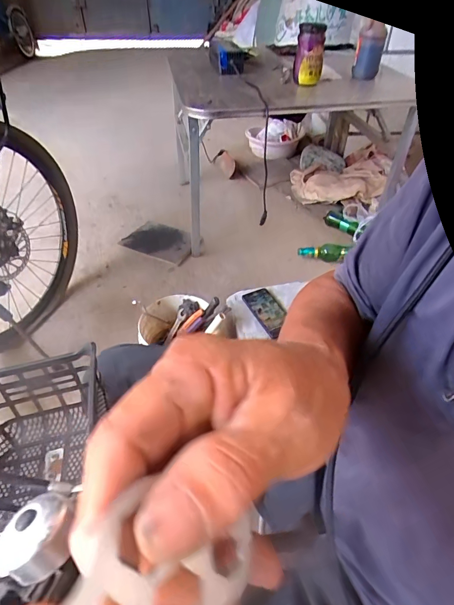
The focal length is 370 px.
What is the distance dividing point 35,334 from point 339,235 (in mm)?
1157

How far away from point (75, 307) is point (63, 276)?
0.447ft

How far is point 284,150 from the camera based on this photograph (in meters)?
1.875

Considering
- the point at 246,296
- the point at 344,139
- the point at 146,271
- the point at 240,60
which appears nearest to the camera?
the point at 246,296

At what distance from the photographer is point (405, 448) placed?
27.9cm

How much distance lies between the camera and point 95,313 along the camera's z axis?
1229 mm

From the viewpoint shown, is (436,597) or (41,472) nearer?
(436,597)

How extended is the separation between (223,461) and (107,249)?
1.564m

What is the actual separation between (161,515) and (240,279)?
1347 millimetres

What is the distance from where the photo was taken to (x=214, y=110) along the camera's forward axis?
0.981 m

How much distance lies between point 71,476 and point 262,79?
47.13 inches

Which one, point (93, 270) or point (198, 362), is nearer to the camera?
point (198, 362)

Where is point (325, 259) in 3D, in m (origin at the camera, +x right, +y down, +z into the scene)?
(0.361, -0.159, 1.367)

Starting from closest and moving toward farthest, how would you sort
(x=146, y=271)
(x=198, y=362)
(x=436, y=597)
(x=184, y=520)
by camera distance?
(x=184, y=520)
(x=198, y=362)
(x=436, y=597)
(x=146, y=271)

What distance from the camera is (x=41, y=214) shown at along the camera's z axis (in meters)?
1.140

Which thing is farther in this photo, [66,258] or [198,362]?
[66,258]

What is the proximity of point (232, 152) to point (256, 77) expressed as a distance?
91.8 cm

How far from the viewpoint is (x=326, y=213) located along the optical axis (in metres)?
1.542

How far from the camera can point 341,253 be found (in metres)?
1.353

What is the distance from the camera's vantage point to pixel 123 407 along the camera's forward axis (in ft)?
0.381

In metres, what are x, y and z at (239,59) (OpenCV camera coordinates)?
(0.041, -0.780, 1.193)

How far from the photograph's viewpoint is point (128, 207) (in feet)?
5.731

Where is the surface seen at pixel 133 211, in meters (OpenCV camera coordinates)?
(-0.436, -0.425, 1.728)
